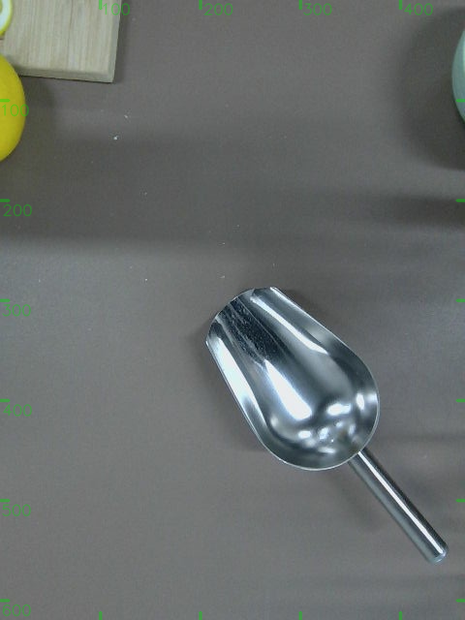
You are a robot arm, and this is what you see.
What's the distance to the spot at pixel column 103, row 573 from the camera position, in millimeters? Its depth is about 369 mm.
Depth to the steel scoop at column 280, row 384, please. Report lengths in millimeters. Its depth is about 346 mm.
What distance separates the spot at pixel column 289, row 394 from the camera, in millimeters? Estimated at 345 mm.
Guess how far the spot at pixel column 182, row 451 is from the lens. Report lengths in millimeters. The camera is 370 mm from the spot at pixel column 182, row 451.
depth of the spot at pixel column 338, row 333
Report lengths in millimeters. Close to 373 mm.
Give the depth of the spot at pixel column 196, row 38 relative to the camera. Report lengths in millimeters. Maybe 369 mm.
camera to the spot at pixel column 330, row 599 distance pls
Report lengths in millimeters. Roughly 373 mm from the viewpoint.
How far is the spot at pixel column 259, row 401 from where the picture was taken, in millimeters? Its depth is about 344 mm.
